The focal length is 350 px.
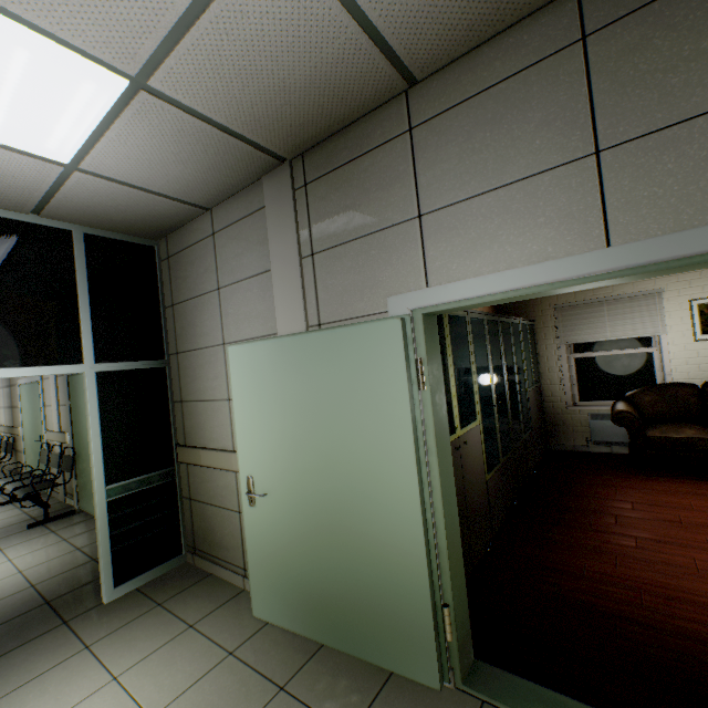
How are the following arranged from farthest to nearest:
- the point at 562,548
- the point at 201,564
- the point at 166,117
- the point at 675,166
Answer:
the point at 201,564 → the point at 562,548 → the point at 166,117 → the point at 675,166

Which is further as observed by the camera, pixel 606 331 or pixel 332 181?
pixel 606 331

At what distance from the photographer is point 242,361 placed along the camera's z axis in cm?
260

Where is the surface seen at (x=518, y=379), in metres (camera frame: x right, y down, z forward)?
(2.18, 0.34, 4.69)

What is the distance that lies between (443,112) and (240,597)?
12.2 feet

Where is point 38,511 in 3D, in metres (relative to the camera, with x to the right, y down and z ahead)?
(-4.99, 2.49, 5.60)

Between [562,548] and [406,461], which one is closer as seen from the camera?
[406,461]

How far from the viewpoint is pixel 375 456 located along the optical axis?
6.74 feet

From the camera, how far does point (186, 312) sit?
3.44m

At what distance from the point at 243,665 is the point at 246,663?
0.06 ft

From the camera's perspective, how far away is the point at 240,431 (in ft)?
8.66

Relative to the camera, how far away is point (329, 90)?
1.89 metres

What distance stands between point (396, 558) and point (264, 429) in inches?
46.5

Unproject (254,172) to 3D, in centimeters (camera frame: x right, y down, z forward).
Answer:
(-72, -133, 259)

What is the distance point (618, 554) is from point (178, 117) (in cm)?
450

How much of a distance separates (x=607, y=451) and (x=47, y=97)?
23.9ft

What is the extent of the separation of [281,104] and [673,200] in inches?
74.8

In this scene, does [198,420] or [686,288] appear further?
[686,288]

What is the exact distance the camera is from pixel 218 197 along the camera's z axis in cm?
290

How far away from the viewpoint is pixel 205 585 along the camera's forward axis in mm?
3137

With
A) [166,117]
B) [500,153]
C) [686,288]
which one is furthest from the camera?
[686,288]

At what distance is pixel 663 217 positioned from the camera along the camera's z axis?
53.6 inches

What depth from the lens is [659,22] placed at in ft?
4.41
